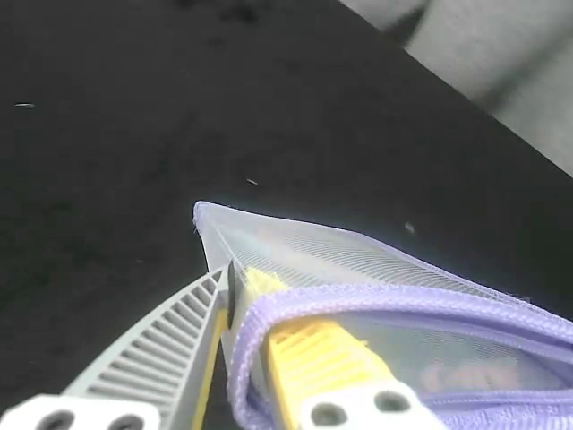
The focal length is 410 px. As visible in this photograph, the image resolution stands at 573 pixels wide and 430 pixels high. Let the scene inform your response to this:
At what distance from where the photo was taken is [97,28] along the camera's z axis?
0.394m

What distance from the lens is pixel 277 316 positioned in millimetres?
94

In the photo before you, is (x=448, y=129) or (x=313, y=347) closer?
(x=313, y=347)

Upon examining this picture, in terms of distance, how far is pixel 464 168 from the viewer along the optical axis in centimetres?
38.0

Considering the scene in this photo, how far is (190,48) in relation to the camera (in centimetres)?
39.9

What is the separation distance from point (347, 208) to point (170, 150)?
0.155m

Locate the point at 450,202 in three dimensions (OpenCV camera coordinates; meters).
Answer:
(0.153, -0.007, 0.359)

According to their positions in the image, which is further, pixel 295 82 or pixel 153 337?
pixel 295 82

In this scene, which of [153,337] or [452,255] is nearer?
[153,337]

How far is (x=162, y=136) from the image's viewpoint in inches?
13.57

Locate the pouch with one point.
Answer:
(376, 268)

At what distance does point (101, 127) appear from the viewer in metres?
0.340

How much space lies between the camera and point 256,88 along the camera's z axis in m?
0.389

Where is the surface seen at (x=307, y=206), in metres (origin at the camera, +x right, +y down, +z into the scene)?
(0.025, -0.003, 0.332)

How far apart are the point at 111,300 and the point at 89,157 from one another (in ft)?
0.392

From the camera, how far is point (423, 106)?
0.413 meters

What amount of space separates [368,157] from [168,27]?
0.236 meters

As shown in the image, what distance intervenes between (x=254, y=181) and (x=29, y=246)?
16.9 centimetres
